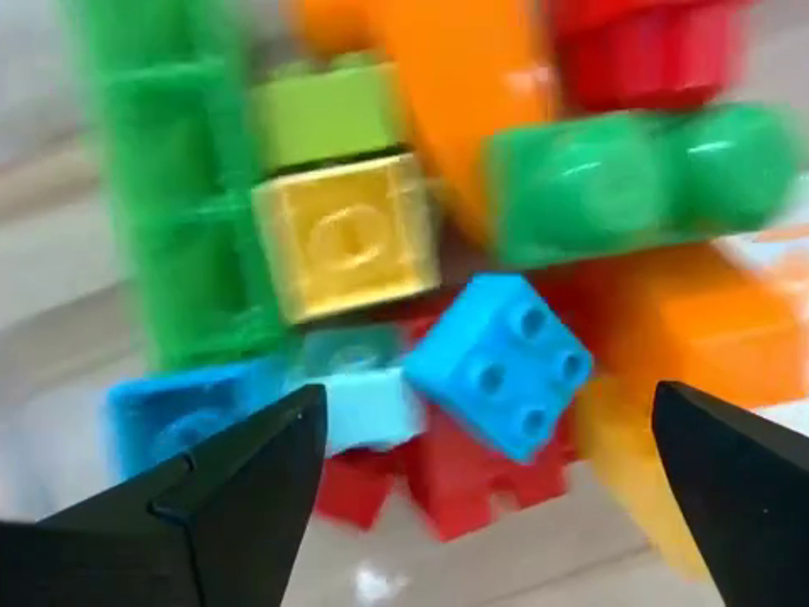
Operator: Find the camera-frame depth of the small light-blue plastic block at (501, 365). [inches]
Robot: 4.9 inches.
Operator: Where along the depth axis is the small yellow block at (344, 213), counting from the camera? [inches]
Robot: 5.0 inches.
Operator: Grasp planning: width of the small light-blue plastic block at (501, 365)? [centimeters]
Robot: 3.7 centimeters.
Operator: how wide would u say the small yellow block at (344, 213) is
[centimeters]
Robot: 3.8 centimeters.
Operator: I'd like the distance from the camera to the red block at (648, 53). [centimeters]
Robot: 11.8 centimeters.
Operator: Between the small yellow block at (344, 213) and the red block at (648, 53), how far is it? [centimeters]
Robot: 7.6 centimeters.
